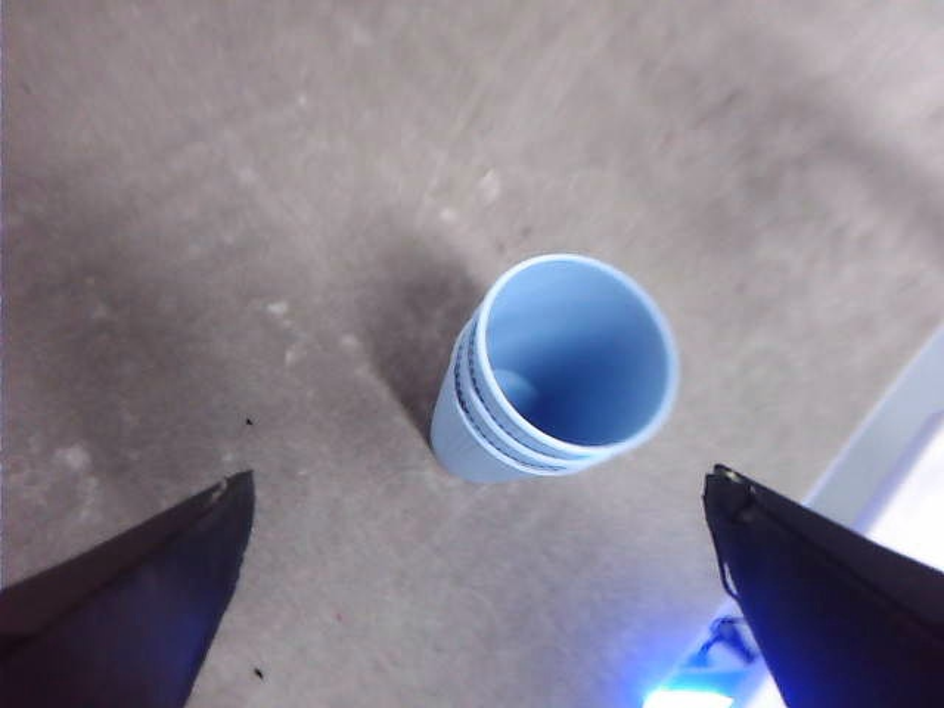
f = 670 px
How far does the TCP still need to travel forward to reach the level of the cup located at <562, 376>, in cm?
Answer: about 21.3 cm
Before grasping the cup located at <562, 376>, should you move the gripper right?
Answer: yes
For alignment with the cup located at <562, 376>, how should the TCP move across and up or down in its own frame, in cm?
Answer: right by 4.0 cm and down by 6.0 cm
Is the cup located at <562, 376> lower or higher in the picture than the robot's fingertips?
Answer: higher
